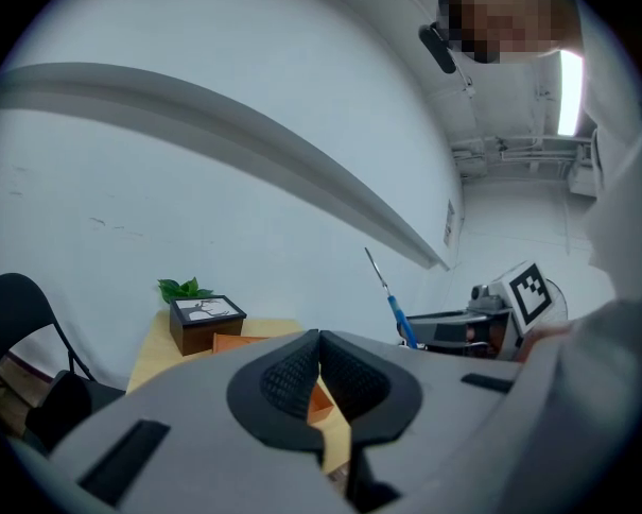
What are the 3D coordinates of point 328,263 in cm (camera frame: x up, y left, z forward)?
(-3.8, -4.1, 87.3)

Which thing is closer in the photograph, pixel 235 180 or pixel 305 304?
pixel 235 180

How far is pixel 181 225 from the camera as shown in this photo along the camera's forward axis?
469 mm

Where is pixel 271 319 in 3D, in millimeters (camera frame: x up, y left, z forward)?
(-306, 244, 741)

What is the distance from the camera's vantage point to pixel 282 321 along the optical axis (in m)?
0.756

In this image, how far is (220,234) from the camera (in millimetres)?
553

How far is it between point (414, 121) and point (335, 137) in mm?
1034

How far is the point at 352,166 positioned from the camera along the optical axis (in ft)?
2.156

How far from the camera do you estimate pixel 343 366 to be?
81mm

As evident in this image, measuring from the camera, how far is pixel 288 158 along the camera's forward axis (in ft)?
2.084

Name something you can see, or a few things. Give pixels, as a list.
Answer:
- scissors (391, 297)

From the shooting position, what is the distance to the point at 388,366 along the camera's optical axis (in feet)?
0.196

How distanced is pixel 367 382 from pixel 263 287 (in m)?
0.695

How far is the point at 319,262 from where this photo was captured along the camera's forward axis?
0.841 metres

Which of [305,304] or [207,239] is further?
[305,304]

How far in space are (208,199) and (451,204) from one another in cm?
259.6

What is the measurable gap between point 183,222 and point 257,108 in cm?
47.4

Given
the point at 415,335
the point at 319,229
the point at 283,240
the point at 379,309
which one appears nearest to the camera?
the point at 415,335
